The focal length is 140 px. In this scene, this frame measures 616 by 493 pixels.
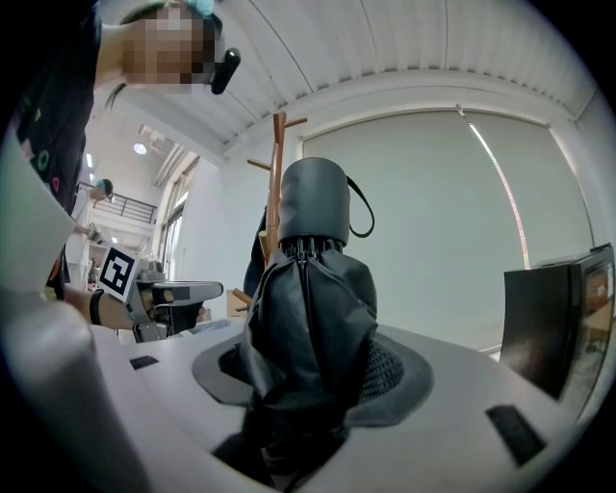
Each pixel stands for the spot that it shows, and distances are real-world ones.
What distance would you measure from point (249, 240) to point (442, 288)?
1553 millimetres

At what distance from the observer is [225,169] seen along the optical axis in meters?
1.80

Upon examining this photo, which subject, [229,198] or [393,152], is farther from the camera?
[229,198]

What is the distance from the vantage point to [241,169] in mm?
1599

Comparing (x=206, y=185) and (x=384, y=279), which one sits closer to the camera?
(x=384, y=279)

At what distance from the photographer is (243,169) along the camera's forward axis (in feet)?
5.18

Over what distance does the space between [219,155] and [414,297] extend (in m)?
2.75

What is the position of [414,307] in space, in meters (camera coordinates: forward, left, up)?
(0.797, -0.685, -0.393)

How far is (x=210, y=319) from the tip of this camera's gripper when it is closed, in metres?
1.91

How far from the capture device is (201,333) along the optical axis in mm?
740

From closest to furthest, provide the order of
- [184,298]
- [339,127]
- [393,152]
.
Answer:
[184,298], [393,152], [339,127]

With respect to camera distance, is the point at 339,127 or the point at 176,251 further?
the point at 176,251

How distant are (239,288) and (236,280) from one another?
84 millimetres

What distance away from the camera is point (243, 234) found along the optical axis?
1.34 metres

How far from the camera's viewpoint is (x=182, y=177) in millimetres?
4340

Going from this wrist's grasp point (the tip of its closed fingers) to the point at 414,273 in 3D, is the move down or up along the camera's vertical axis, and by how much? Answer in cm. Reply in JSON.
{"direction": "down", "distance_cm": 12.0}

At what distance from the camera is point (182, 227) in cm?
223.4

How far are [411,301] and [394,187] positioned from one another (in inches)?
33.12

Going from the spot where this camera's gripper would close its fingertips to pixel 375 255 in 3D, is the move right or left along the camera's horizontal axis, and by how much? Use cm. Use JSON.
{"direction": "right", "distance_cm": 47.1}

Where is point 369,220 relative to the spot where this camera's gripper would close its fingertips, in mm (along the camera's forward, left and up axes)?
(930, -449, 254)

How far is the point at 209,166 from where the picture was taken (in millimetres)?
2155

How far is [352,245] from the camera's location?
1.06m

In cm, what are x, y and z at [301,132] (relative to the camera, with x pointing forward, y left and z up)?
(143.4, 9.6, 134.4)

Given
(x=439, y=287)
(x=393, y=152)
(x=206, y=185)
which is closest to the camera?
(x=439, y=287)

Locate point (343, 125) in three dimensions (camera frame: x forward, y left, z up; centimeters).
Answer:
(127.8, -35.6, 131.7)

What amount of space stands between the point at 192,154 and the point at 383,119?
19.242ft

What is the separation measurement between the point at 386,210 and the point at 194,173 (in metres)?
3.72
